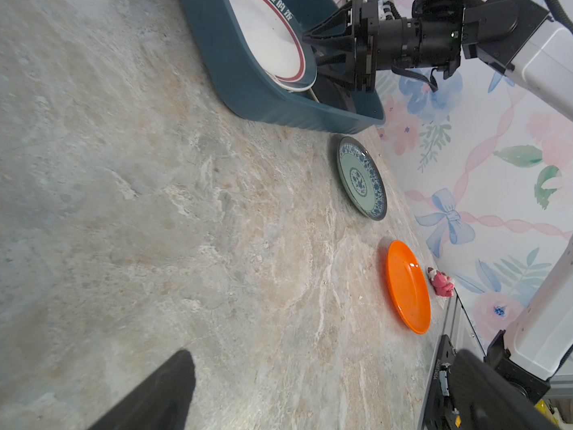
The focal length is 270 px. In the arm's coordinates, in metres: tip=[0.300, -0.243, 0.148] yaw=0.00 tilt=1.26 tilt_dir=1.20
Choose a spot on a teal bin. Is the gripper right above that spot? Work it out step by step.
Teal bin: at (244, 85)
Spot straight below the gripper: (163, 384)
Offset right in the image ≈ -0.022 m, ignoring height (the point only appears right of the landing spot because of the viewpoint)
Offset up in the image ≈ 0.225 m
Image right, in the arm's axes = (cos(yaw), sin(yaw)) = (cos(0.00), sin(0.00)) = (1.000, 0.000)
Image up, in the arm's axes = (-sin(yaw), cos(yaw)) = (0.000, 1.000)
Move = offset right × image right + offset up × image up = -0.022 × (1.000, 0.000) + 0.225 × (0.000, 1.000) = (-0.022, 0.225) m
New position = tip + move = (0.300, -0.243) + (-0.022, 0.225) = (0.278, -0.018) m
Distance to move = √((-0.022)² + 0.225²) = 0.226 m
Lined up (within 0.02 m)? 0.226 ≥ 0.02, so no
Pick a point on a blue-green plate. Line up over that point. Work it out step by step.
Blue-green plate: at (360, 176)
Spot straight below the gripper: (163, 384)
Offset right in the image ≈ 0.246 m
Offset up in the image ≈ 0.322 m
Image right, in the arm's axes = (cos(yaw), sin(yaw)) = (cos(0.00), sin(0.00)) = (1.000, 0.000)
Image up, in the arm's axes = (-sin(yaw), cos(yaw)) = (0.000, 1.000)
Move = offset right × image right + offset up × image up = 0.246 × (1.000, 0.000) + 0.322 × (0.000, 1.000) = (0.246, 0.322) m
New position = tip + move = (0.300, -0.243) + (0.246, 0.322) = (0.546, 0.079) m
Distance to move = √(0.246² + 0.322²) = 0.405 m
Lined up already (within 0.02 m)? 0.405 ≥ 0.02, so no
